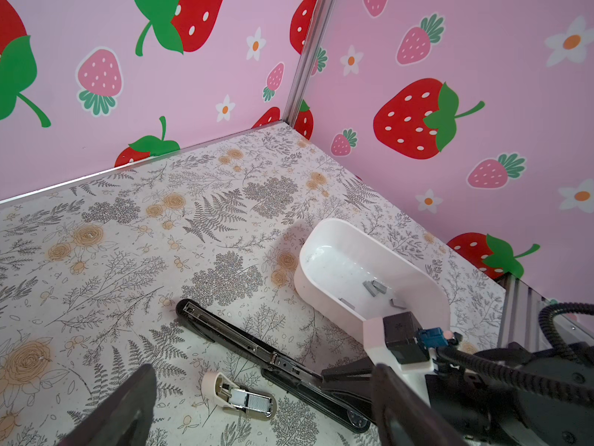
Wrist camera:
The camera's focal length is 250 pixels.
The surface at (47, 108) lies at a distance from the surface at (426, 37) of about 731 mm.
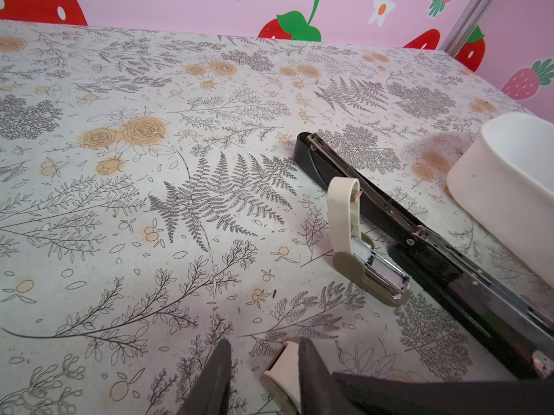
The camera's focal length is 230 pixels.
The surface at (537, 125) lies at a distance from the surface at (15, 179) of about 553 mm.
